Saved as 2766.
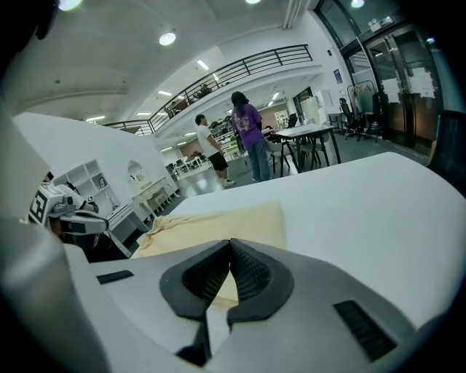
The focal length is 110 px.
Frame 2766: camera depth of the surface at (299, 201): 11.4 inches
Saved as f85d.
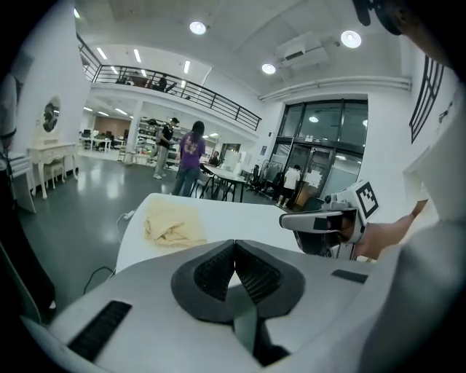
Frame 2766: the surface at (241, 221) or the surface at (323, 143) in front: the surface at (241, 221)
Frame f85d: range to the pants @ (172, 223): 14.1 inches
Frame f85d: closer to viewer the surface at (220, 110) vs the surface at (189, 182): the surface at (189, 182)
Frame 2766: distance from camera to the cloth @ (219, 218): 14.0 inches
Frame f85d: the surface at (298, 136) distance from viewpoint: 160.9 inches
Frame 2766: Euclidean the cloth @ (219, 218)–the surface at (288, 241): 8.8 inches
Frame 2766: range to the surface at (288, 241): 7.9 inches
